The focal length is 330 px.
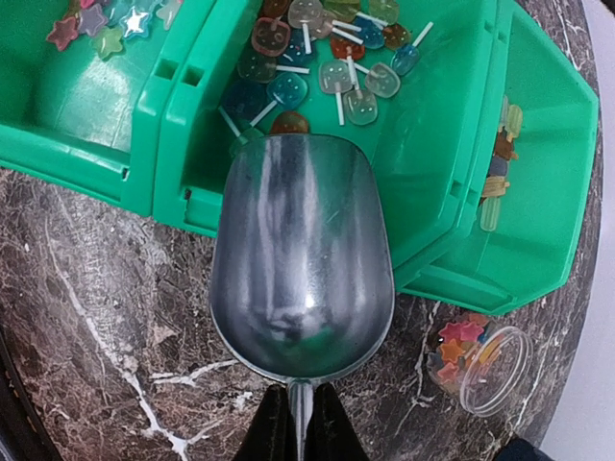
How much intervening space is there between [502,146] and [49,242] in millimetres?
321

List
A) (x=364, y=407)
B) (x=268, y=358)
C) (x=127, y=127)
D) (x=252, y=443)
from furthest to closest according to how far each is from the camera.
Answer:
(x=364, y=407) > (x=127, y=127) > (x=268, y=358) > (x=252, y=443)

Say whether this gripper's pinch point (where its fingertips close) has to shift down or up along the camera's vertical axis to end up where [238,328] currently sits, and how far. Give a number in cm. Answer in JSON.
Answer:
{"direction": "up", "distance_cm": 2.4}

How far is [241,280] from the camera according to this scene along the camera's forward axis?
95 millimetres

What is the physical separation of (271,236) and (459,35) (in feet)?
0.482

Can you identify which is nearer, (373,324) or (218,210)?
(373,324)

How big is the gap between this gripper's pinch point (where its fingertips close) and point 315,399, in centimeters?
1.3

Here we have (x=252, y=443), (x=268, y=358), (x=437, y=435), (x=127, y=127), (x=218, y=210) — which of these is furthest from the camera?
(x=437, y=435)

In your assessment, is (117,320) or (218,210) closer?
(218,210)

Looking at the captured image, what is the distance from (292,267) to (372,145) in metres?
0.129

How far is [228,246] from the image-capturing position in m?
0.100

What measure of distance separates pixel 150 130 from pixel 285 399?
3.76 inches

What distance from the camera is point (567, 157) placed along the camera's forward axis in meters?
0.175

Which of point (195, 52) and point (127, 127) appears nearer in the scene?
point (195, 52)

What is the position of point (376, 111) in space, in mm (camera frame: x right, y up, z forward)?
(48, 73, 190)

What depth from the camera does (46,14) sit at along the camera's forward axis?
0.388ft

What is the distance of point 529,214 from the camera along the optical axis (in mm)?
200

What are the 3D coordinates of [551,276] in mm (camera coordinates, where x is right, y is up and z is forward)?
(167, -30, 173)

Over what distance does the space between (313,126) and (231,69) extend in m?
0.062

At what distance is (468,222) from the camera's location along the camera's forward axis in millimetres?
131

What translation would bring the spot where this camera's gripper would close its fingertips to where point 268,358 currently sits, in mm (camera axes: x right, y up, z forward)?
(-9, 16, -6)

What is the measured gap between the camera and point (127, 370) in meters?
0.192

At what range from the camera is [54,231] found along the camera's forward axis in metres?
0.165

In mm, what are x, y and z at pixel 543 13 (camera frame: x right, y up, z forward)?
(296, 262, 259)

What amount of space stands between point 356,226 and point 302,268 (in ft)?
0.072

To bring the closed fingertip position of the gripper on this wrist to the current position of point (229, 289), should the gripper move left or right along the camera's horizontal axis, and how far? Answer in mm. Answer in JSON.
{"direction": "left", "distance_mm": 21}

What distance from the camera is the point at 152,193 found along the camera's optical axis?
12.9 cm
